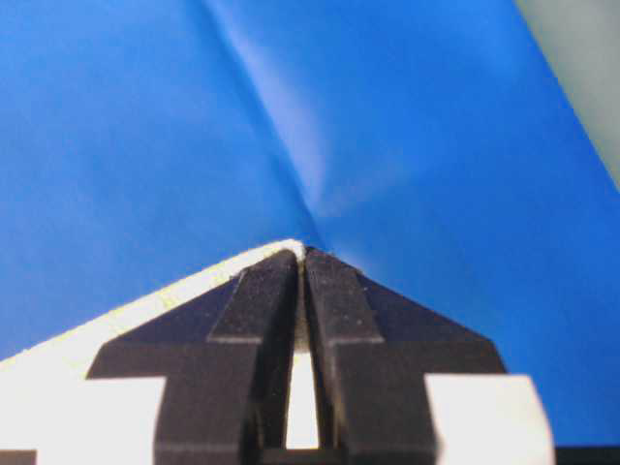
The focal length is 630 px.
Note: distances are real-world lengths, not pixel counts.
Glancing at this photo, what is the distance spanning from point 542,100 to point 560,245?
6.6 centimetres

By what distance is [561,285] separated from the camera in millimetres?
254

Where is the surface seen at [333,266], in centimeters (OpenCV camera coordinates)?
(0.6, 0.5, 12.6)

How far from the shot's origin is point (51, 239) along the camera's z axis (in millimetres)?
262

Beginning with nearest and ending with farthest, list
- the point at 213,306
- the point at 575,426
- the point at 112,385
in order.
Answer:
the point at 112,385, the point at 213,306, the point at 575,426

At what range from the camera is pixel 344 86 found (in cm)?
28.2

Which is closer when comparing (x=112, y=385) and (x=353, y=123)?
(x=112, y=385)

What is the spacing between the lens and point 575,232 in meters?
0.26

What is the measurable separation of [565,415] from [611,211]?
8.6 cm

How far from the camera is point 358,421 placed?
0.231 ft

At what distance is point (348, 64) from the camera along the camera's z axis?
0.932 ft

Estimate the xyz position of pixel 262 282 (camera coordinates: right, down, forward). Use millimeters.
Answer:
(-8, 8, 118)

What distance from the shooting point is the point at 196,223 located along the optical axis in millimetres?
265

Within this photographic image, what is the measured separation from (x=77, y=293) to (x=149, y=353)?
0.19 meters

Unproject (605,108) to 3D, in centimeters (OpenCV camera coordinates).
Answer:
(12.6, -5.6, 26.3)

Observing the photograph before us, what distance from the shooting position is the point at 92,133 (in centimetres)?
27.7

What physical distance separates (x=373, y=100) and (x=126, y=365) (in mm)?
223

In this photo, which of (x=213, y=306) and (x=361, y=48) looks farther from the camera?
(x=361, y=48)

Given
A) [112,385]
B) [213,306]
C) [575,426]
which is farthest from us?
[575,426]

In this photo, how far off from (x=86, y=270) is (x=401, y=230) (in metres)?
0.13

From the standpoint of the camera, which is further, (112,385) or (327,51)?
(327,51)

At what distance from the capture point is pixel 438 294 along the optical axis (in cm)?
25.3

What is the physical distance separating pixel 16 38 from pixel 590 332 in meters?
0.28
